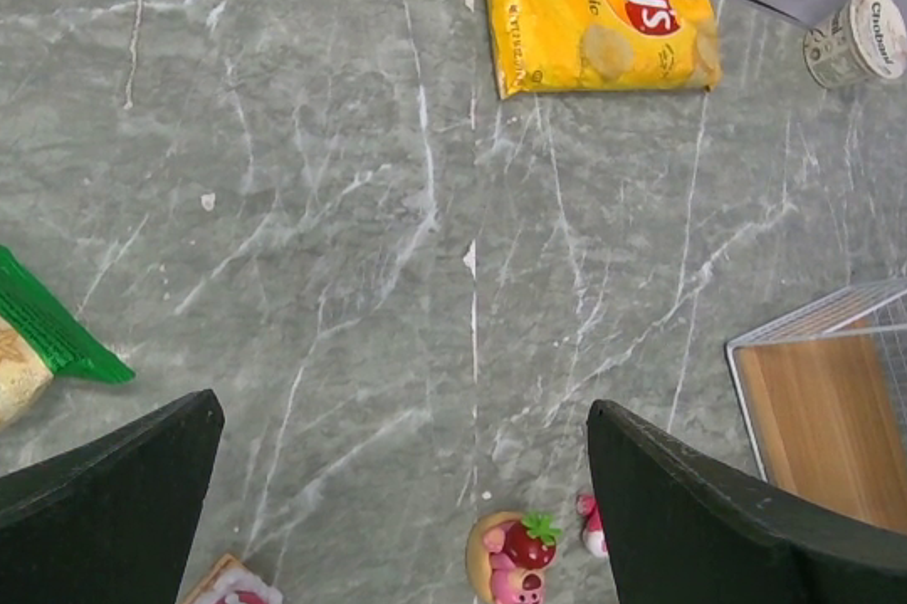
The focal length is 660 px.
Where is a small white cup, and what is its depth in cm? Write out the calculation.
Position in the image: (859, 46)
Edge pixels: (849, 1), (860, 79)
Size in pixels = √((860 − 849)² + (79 − 1)²) = 79 px
Physical size ≈ 7.3 cm
Depth = focal length × physical size / size in pixels = 660 × 7.3 / 79 = 61.0 cm
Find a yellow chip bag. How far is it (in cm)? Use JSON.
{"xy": [583, 15], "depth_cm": 49.4}
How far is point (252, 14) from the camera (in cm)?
40.9
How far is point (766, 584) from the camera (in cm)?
6.9
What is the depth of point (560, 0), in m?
0.486
